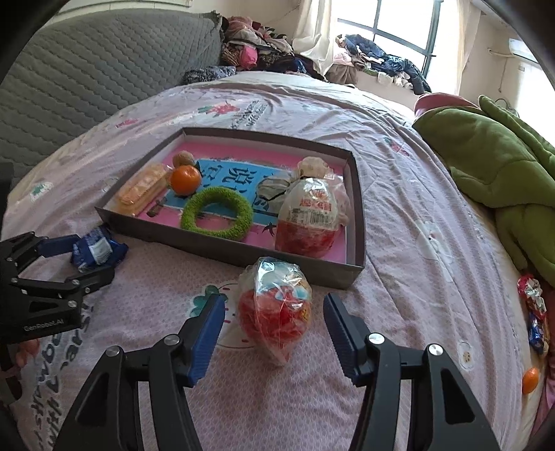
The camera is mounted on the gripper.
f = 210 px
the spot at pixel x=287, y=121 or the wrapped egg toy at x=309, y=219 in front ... wrapped egg toy at x=309, y=219
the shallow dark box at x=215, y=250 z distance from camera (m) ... 0.181
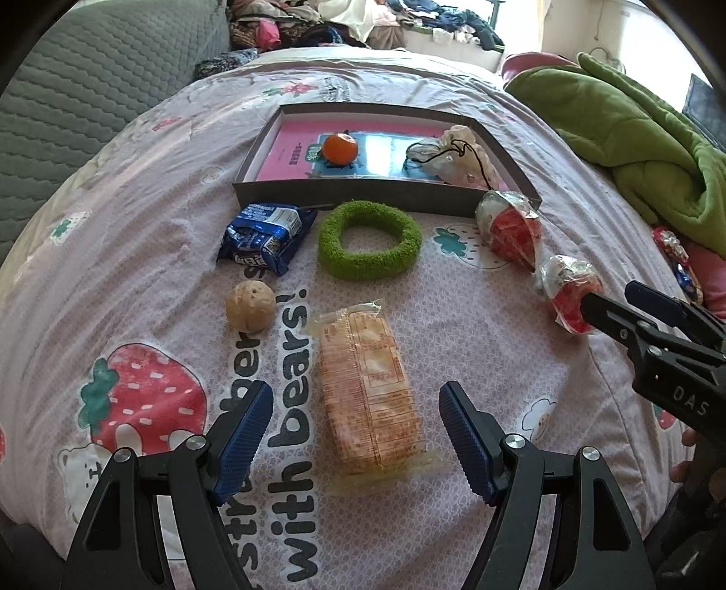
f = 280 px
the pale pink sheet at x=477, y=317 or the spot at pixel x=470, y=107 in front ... pale pink sheet at x=477, y=317
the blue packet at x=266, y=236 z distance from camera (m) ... 0.183
